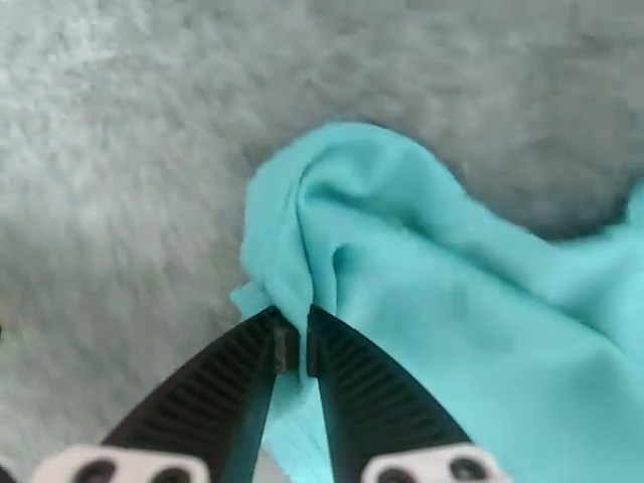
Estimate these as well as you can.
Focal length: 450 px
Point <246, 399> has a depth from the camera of 94 mm.
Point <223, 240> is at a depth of 135 mm.
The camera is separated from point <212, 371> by 100 mm.
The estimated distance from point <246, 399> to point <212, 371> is 11 mm.
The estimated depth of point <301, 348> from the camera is 129 mm.
